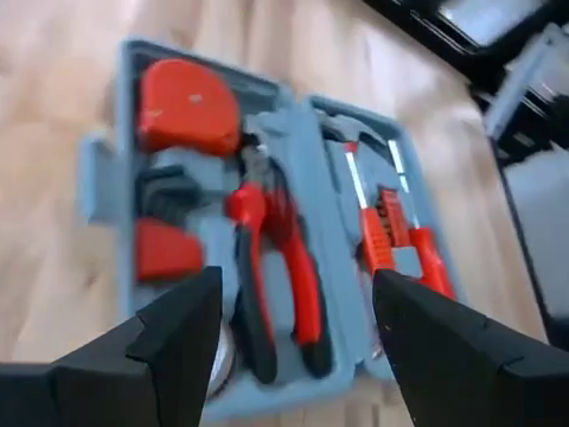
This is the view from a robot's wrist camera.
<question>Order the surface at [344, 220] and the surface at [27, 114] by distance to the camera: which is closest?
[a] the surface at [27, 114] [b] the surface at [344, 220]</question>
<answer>[a]</answer>
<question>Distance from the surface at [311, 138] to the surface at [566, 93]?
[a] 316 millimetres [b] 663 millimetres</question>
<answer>[b]</answer>
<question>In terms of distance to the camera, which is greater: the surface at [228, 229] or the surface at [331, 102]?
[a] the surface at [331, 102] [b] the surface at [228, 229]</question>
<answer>[a]</answer>
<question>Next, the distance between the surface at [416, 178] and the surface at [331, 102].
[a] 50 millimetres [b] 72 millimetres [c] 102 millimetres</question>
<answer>[c]</answer>
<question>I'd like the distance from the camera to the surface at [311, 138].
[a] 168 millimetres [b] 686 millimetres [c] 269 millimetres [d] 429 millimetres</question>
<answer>[c]</answer>
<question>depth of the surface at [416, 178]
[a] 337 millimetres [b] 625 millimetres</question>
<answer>[a]</answer>
